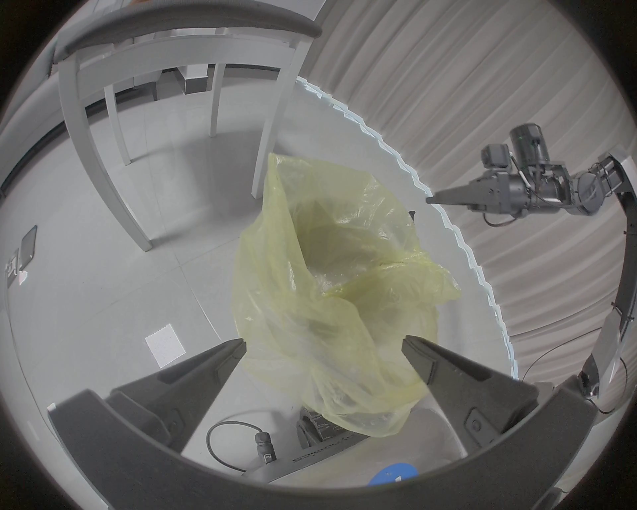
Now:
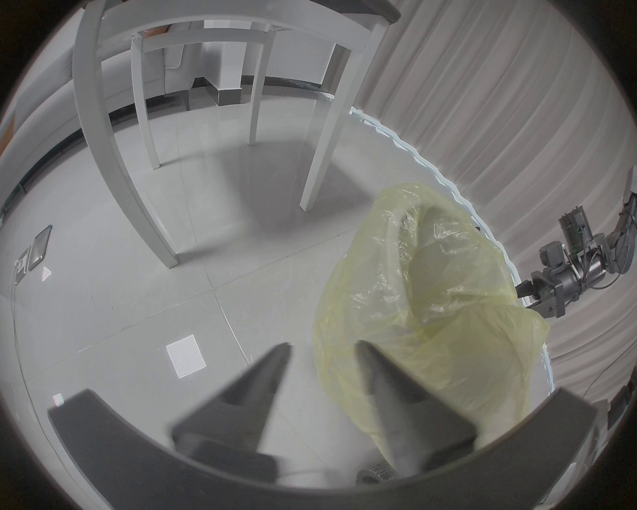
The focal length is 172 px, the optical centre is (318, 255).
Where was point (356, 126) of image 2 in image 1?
[322, 111]
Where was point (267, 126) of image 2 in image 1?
[229, 115]
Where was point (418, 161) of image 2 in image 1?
[382, 147]
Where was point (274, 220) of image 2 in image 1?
[229, 207]
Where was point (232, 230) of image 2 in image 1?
[194, 217]
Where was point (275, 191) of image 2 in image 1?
[232, 180]
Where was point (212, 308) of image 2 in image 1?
[180, 281]
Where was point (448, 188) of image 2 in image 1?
[408, 173]
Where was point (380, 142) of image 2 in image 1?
[343, 128]
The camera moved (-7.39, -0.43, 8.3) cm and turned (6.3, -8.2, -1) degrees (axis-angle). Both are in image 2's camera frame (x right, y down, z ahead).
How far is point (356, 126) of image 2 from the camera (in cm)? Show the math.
In image 1: (322, 111)
Lens distortion: too large to triangulate
Estimated depth ≈ 105.1 cm
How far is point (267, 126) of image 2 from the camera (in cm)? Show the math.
In image 1: (229, 115)
Lens distortion: too large to triangulate
Estimated depth ≈ 65.9 cm
